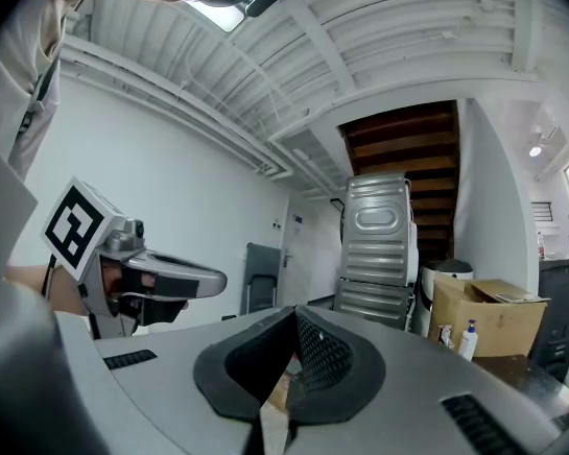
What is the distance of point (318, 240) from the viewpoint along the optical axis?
3.570 meters

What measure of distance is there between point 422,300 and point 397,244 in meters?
0.872

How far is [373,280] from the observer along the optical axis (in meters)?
0.922

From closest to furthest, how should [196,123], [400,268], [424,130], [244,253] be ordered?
[400,268] → [424,130] → [196,123] → [244,253]

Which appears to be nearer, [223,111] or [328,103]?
[328,103]

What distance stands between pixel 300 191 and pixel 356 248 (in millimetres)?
2244

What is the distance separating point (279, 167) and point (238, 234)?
1.131 meters

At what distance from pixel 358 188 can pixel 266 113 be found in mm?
1399

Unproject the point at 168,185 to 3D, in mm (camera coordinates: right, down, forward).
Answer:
(-1227, -448, 1446)

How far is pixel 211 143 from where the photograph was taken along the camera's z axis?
1.797 metres

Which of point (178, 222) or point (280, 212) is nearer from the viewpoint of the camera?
point (178, 222)

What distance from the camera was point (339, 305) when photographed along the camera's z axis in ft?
3.350

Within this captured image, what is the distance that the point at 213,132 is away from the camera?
5.560ft

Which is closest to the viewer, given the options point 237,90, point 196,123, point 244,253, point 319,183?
point 237,90

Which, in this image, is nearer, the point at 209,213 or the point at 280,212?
the point at 209,213

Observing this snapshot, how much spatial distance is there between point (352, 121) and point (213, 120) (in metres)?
1.539

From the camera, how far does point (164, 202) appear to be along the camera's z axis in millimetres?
1416

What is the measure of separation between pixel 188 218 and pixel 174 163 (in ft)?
2.077

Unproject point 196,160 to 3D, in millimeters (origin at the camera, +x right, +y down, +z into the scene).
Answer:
(-1041, -796, 1669)

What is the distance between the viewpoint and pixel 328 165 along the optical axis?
2.458 metres

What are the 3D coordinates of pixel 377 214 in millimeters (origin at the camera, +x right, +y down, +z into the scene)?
(652, -94, 1006)

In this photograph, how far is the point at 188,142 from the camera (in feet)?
5.192

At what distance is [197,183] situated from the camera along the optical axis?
5.529 feet
